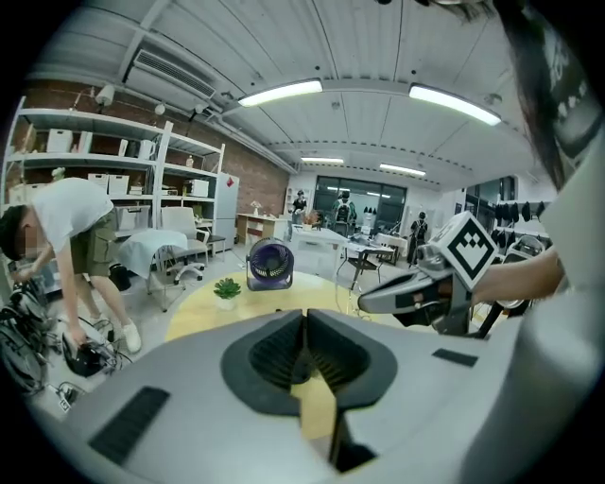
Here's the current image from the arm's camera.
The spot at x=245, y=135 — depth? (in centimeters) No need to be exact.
252 cm
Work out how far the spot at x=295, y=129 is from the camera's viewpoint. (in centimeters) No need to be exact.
277 cm
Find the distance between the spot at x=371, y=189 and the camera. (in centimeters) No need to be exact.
446 cm
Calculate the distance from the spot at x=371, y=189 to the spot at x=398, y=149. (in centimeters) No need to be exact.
184 cm
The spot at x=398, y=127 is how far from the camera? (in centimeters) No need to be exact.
190 cm
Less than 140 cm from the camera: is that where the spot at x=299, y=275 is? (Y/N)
Y
